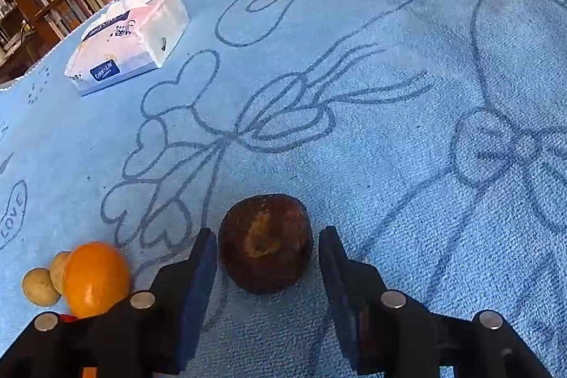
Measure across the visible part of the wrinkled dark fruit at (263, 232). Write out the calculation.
Physical size ≈ 3.7 cm
Edges: (260, 195), (270, 292)
Size in pixels = √((270 - 260)² + (292 - 195)²) = 98 px
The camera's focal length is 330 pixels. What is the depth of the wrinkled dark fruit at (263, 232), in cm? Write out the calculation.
Distance from the camera = focal length × physical size / size in pixels = 330 × 3.7 / 98 = 12.5 cm
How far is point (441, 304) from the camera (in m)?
0.099
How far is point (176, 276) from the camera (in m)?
0.089
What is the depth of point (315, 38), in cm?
22.5
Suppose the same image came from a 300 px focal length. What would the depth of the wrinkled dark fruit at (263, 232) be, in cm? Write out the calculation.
Distance from the camera = focal length × physical size / size in pixels = 300 × 3.7 / 98 = 11.3 cm
